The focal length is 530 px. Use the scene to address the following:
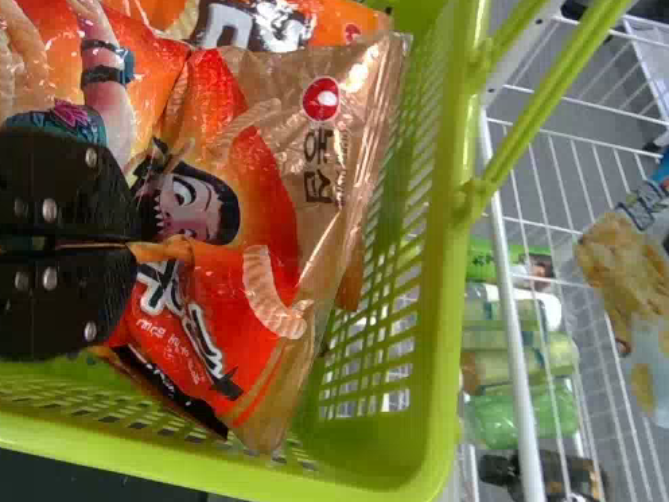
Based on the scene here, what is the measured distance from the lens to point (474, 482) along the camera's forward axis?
618 mm

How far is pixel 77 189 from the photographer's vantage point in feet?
0.44

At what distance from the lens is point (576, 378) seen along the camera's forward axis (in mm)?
663

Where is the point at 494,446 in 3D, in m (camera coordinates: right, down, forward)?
(0.180, 0.220, 0.603)

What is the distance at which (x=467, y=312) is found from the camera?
0.66m

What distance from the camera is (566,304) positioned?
2.272 ft

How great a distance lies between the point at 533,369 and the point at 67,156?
611mm

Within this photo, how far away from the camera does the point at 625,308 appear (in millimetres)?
405

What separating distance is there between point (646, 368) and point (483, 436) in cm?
26.3

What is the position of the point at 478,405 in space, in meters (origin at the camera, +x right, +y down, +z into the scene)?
(0.167, 0.181, 0.625)

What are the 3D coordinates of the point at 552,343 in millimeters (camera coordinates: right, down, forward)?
(266, 114, 655)

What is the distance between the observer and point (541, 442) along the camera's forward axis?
63.0 centimetres

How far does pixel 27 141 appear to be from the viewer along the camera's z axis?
11.7 centimetres

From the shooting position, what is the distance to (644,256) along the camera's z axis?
1.284 ft
